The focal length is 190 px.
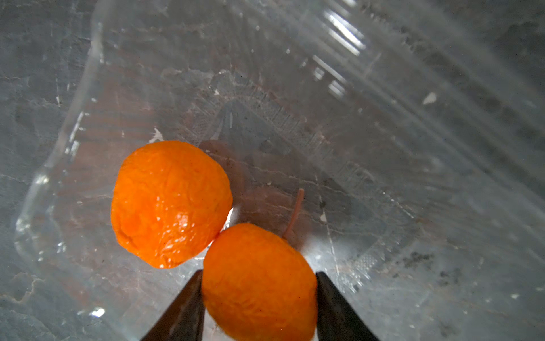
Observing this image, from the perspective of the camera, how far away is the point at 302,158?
107 mm

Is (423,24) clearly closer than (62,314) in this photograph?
Yes

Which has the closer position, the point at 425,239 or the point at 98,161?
the point at 425,239

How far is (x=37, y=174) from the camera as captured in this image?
140 mm

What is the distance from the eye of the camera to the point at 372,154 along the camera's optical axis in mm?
101

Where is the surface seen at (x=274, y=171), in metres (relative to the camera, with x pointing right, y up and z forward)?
(0.007, 0.000, 0.111)

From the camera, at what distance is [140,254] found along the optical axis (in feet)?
0.288

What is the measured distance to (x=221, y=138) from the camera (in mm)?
112

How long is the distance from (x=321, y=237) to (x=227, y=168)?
2.67 inches

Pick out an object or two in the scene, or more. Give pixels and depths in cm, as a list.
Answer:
- open container [88, 74]: 11.9 cm

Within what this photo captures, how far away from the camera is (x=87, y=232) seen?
14.2 centimetres

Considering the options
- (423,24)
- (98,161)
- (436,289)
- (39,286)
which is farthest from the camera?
(39,286)

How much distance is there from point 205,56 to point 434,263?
0.544ft

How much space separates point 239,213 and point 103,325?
154 millimetres

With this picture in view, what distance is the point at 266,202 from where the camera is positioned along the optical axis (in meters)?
0.115

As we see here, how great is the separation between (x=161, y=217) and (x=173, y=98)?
0.221 feet

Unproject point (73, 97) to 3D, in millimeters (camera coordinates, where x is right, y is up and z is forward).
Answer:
(-122, 44, 123)

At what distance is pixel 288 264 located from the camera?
0.080 meters
